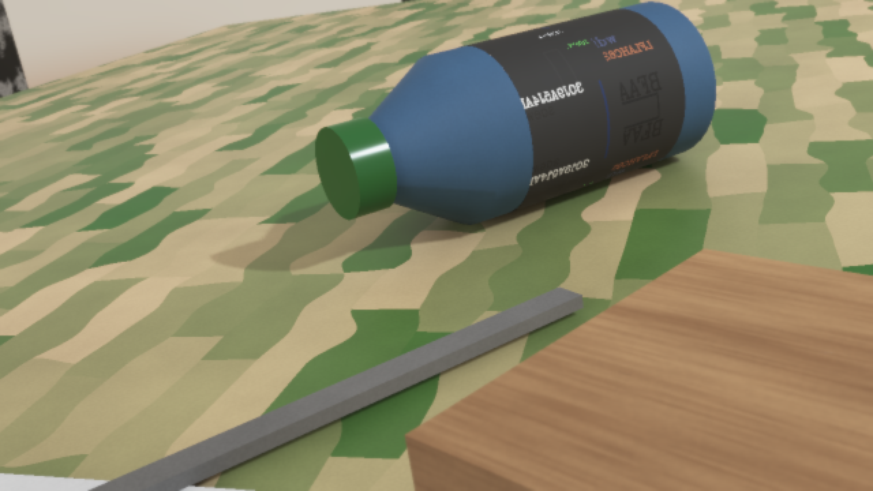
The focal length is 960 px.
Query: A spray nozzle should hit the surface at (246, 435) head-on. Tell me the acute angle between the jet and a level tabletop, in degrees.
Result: 89°
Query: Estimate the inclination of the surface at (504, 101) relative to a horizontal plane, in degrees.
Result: 61°
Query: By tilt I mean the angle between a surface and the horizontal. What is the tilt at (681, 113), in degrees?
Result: 77°
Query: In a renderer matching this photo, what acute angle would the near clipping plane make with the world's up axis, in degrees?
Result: 19°
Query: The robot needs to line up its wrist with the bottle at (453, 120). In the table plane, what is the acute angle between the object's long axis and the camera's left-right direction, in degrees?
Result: 31°
